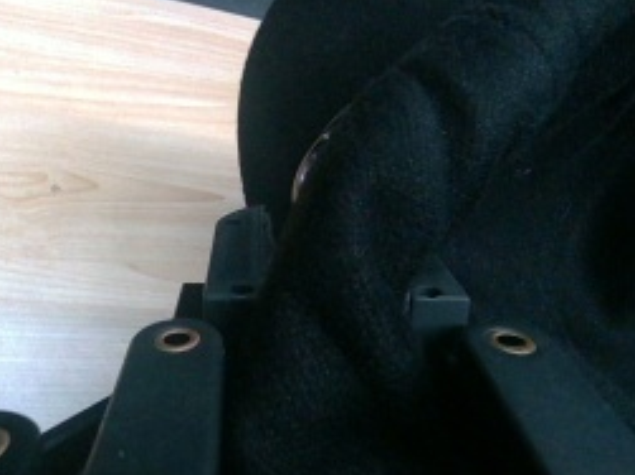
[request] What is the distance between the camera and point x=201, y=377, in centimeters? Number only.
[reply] 6.6
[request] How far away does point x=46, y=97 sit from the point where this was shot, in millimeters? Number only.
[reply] 303
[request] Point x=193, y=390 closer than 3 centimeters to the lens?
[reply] No.
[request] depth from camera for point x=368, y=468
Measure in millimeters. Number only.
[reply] 72
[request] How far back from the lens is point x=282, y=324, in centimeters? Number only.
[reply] 7.5
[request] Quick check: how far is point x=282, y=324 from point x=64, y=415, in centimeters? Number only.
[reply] 18.0
